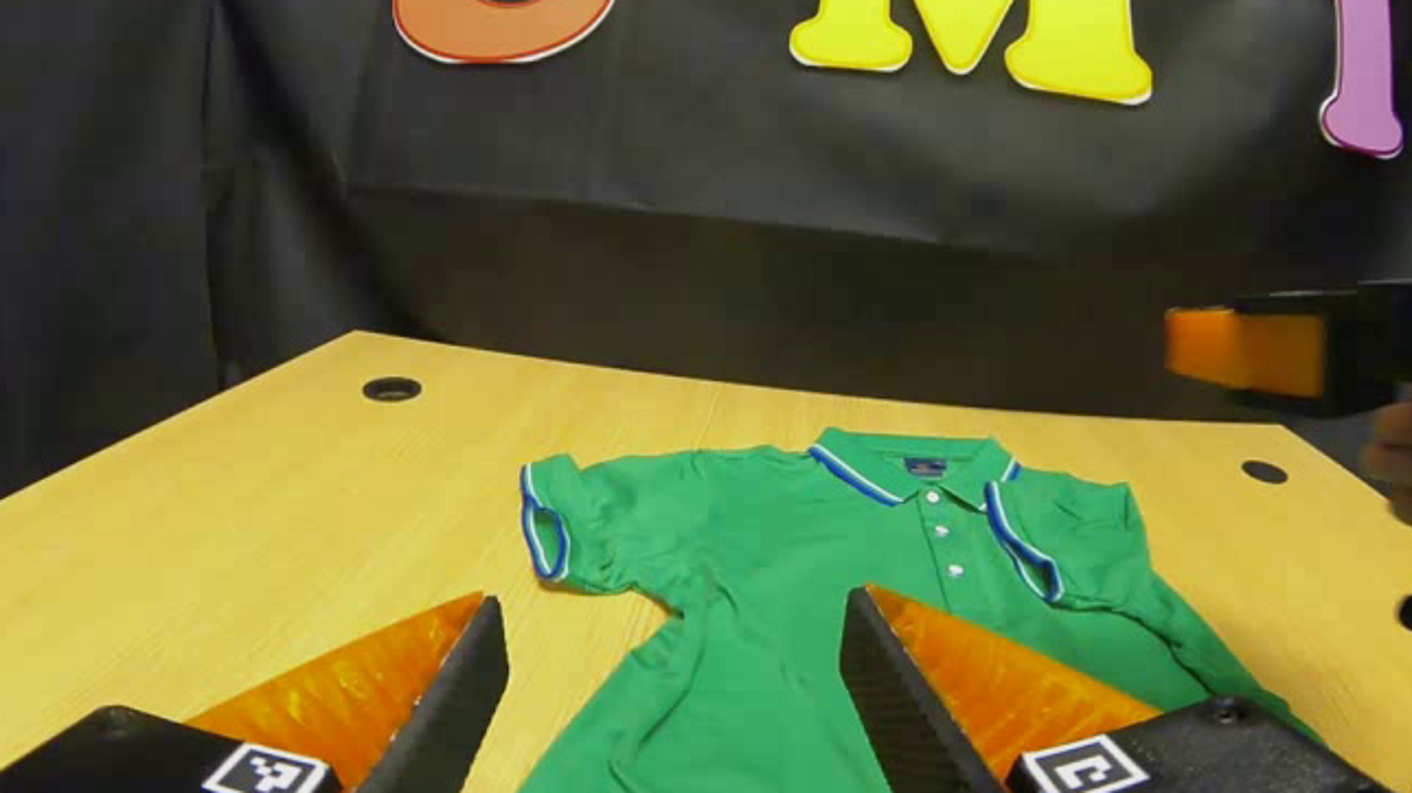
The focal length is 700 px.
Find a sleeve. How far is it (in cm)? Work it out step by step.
Pixel: (608, 509)
Edge pixels: (522, 523), (698, 523)
Size in pixels = 698 - 522 = 176 px
True size ~ 10.4 cm
Depth = focal length * true size / size in pixels = 700 * 10.4 / 176 = 41.4 cm
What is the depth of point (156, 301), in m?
0.654
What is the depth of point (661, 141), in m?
0.602
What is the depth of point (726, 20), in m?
0.583
